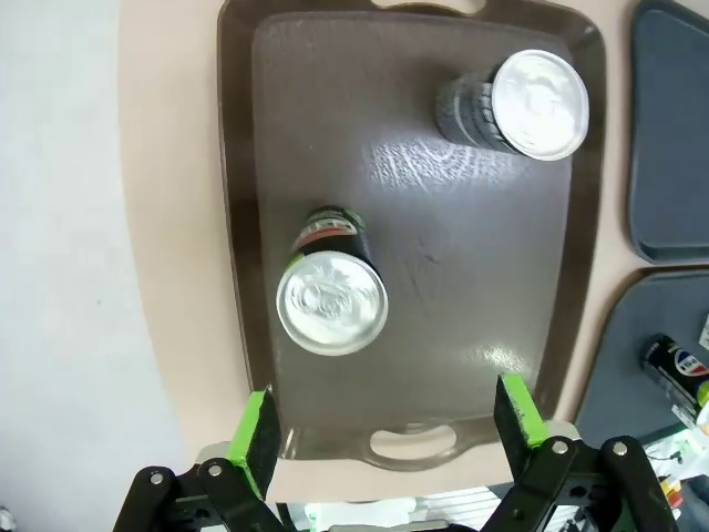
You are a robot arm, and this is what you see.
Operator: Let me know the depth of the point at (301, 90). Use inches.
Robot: about 10.1 inches
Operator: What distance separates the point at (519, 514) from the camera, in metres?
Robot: about 0.072 metres
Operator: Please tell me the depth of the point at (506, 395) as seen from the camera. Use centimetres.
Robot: about 11.7 centimetres
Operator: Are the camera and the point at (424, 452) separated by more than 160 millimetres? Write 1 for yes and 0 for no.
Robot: 1
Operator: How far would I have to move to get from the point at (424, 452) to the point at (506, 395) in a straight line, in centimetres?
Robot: about 28.5 centimetres
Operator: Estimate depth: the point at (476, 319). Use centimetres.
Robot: about 33.0 centimetres
